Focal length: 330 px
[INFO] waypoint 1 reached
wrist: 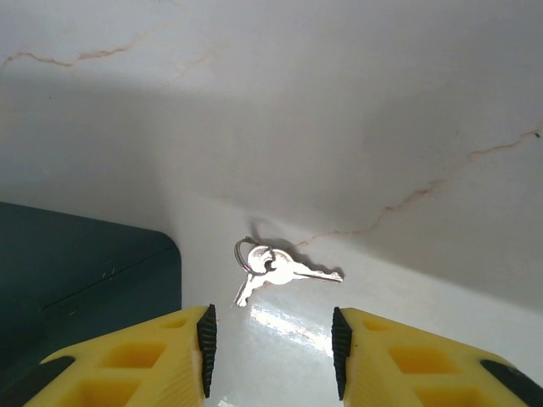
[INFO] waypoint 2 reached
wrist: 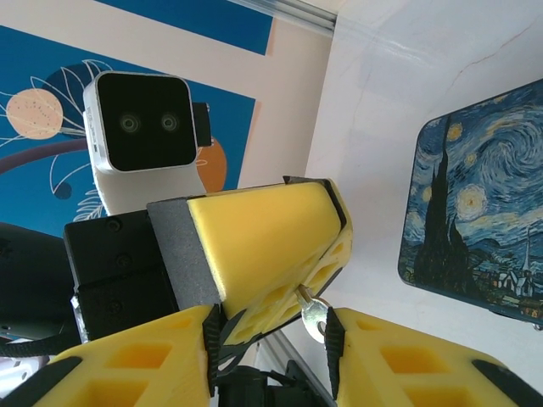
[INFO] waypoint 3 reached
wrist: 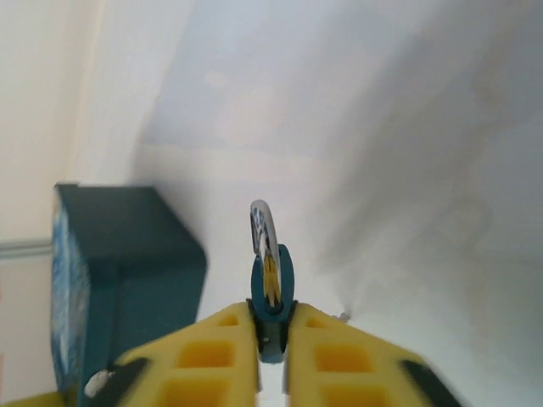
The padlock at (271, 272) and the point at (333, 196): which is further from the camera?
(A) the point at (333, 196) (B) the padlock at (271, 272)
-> (A)
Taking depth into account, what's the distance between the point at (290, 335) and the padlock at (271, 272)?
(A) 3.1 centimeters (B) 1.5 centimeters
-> (B)
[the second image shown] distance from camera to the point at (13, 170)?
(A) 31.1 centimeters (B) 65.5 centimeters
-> (B)
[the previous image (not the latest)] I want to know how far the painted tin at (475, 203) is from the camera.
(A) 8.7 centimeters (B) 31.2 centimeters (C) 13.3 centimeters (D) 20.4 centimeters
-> (D)
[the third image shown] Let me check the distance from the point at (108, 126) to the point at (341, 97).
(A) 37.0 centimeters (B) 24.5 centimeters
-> (A)
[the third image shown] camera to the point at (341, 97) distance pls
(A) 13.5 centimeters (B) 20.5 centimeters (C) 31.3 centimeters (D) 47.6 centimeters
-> (A)
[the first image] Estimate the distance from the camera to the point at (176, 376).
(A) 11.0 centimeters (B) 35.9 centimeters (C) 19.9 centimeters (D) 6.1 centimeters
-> (D)
